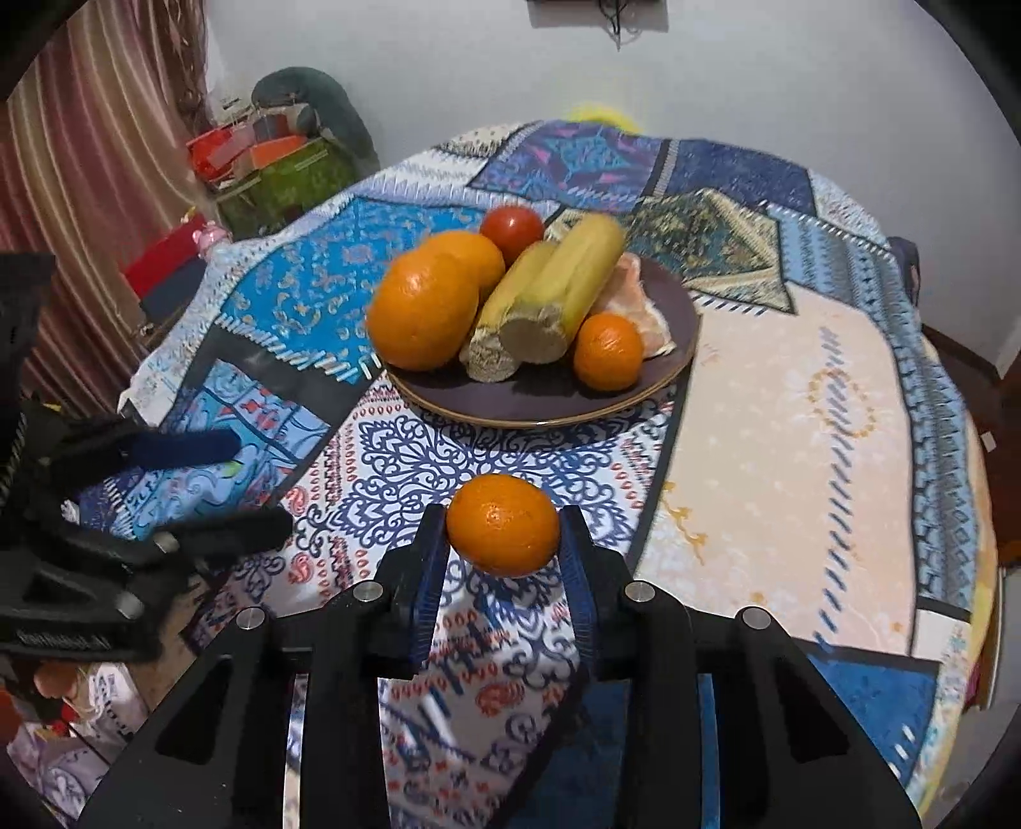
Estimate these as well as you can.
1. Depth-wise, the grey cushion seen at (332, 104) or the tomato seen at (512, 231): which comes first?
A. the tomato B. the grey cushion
A
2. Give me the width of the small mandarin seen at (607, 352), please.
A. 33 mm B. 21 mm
A
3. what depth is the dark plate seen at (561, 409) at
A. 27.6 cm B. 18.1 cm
B
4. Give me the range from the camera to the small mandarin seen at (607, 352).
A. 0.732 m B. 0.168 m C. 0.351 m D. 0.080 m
B
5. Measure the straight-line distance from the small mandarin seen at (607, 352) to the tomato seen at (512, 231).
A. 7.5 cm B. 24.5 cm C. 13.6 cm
C
